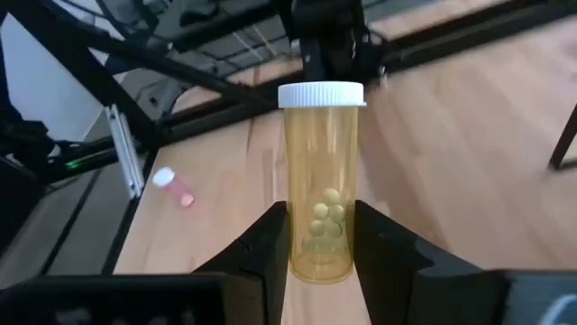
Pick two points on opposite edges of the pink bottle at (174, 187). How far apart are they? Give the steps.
Actual span: about 6.7 cm
Endpoints: (157, 171), (191, 204)
Span in the image = sqrt((191 - 157)^2 + (204 - 171)^2) = 47 px
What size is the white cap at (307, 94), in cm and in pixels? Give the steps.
Actual span: about 2.7 cm
Endpoints: (278, 95), (362, 93)
Span in the image = sqrt((362 - 278)^2 + (95 - 93)^2) = 84 px
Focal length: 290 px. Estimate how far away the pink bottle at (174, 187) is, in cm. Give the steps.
Distance from the camera = focal length * actual span / span in the image = 290 * 6.7 / 47 = 41.3 cm
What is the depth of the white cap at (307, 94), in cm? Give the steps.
Distance from the camera = focal length * actual span / span in the image = 290 * 2.7 / 84 = 9.3 cm
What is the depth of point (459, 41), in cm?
43.9
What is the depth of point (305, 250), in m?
0.096
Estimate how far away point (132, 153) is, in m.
0.482
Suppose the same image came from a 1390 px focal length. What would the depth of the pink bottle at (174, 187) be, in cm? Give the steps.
Distance from the camera = focal length * actual span / span in the image = 1390 * 6.7 / 47 = 198.1 cm
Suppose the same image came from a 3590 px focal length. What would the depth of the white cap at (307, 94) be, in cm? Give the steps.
Distance from the camera = focal length * actual span / span in the image = 3590 * 2.7 / 84 = 115.4 cm
